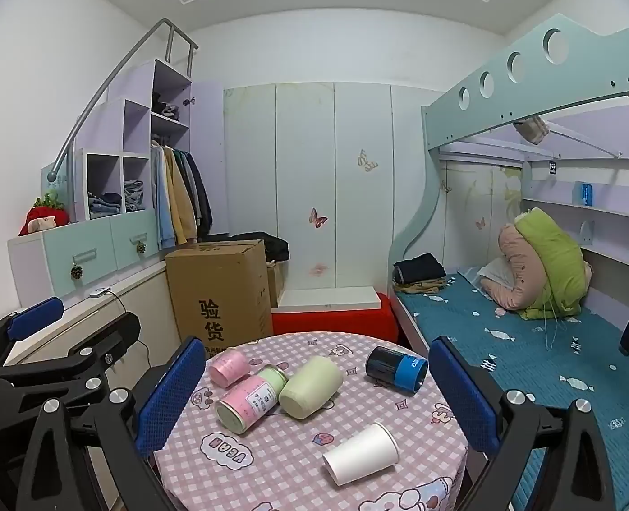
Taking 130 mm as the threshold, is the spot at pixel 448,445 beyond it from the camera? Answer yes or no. Yes
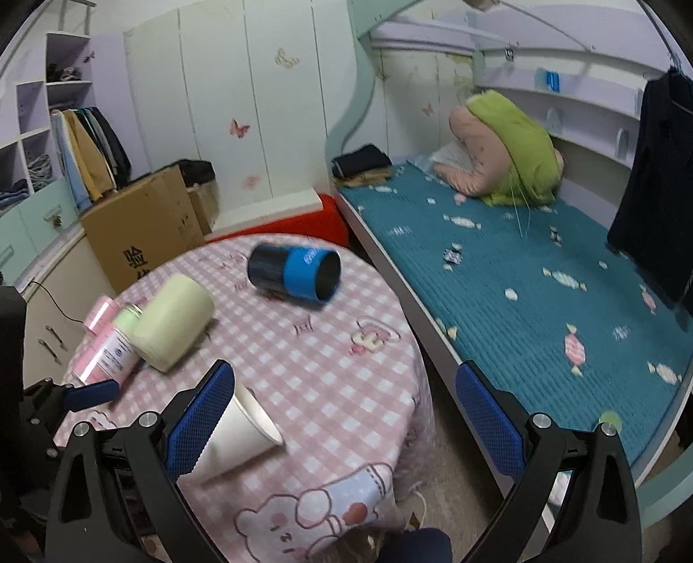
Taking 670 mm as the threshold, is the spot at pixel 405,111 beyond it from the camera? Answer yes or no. Yes
